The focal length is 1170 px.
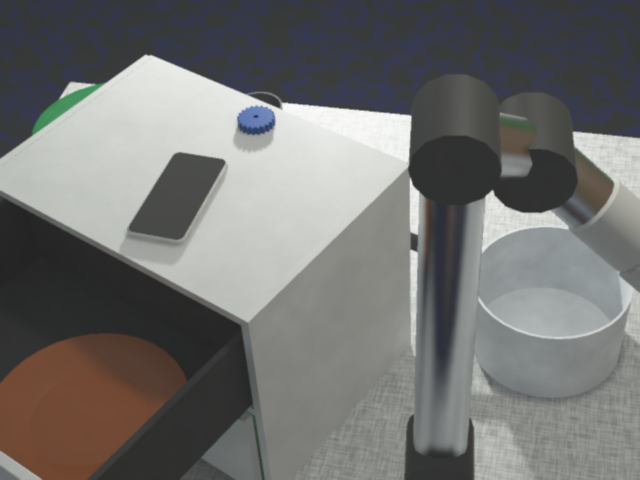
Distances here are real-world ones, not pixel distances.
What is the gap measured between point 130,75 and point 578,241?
0.62m

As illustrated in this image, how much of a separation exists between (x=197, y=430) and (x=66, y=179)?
34.8 cm

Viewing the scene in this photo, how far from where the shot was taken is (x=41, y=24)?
3.47m

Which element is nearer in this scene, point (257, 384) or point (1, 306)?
point (257, 384)

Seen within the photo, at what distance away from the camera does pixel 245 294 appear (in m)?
1.21

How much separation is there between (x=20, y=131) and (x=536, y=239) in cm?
190.5

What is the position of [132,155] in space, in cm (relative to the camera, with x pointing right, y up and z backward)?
(-22.2, 10.0, -138.4)

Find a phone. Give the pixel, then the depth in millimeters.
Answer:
[177,198], 1310 millimeters

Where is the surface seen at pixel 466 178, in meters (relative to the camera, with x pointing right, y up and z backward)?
(0.113, 0.047, -0.897)

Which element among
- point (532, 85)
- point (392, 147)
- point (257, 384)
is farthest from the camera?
point (532, 85)

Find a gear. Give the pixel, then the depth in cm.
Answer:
[256, 120], 140.1 cm

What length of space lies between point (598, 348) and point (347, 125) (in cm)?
64.7

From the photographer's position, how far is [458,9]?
3399 mm

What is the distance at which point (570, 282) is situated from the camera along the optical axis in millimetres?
1588

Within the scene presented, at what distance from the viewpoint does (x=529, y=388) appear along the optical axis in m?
1.47

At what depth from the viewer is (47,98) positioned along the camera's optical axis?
319.4 cm

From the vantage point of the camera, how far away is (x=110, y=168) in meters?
1.37

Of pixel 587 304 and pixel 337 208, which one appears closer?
pixel 337 208

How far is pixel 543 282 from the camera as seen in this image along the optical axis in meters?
1.60
